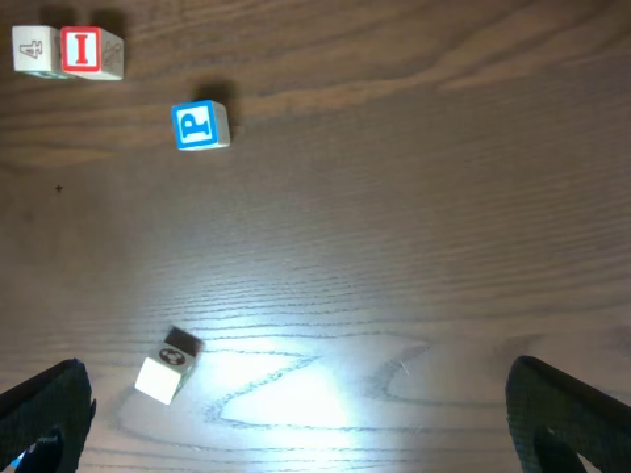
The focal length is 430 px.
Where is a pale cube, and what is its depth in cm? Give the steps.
Pixel: (167, 365)
Endpoints: (152, 397), (176, 348)
Apparent span = √((176 - 152)² + (397 - 348)²) = 55 px
True span ≈ 4.1 cm
Depth = focal length · true span / apparent span = 430 · 4.1 / 55 = 32.1 cm
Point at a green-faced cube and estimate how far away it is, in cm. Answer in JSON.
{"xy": [34, 49], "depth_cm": 29.8}
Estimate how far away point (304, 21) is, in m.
0.295
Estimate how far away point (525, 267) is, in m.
0.298
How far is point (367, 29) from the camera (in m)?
0.290
